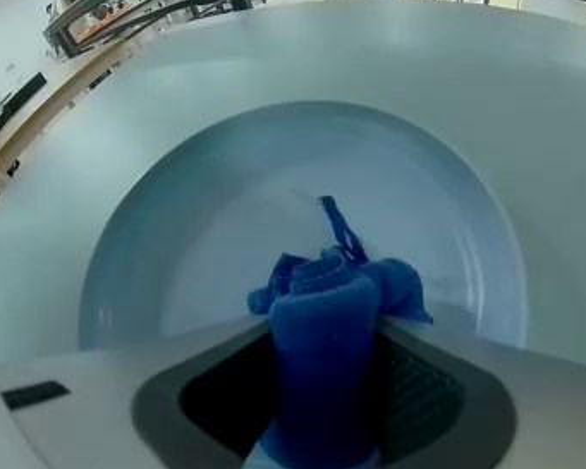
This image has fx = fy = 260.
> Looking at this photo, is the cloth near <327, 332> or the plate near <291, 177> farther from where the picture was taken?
the plate
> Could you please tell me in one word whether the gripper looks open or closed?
Closed
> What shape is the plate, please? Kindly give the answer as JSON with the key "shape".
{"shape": "round"}
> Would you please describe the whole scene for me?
A gripper at the bottom of the view holds a bunched-up blue cloth over a round, pale plate. The plate rests on a light-coloured surface, and some equipment can be seen in the background at the top left.
